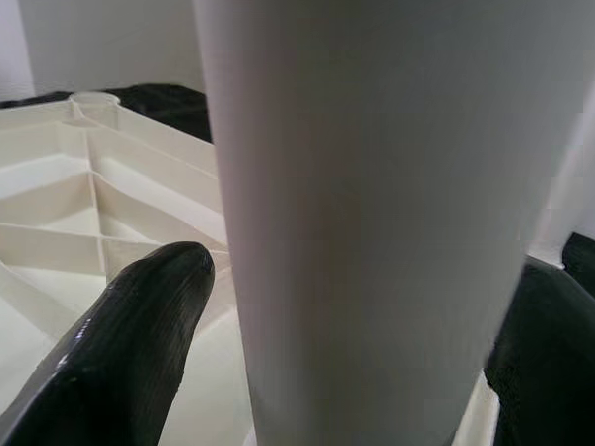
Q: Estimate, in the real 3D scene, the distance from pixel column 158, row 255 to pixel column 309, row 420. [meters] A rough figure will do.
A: About 0.05 meters apart.
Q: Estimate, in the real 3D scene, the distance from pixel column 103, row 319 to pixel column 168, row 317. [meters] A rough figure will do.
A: About 0.01 meters apart.
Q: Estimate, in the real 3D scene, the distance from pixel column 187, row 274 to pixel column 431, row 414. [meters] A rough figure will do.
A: About 0.05 meters apart.
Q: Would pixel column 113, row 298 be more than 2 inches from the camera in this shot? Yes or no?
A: yes
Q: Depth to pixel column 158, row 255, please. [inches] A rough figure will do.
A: Estimated at 3 inches.
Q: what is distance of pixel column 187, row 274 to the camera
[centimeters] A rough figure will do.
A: It's about 8 centimeters away.
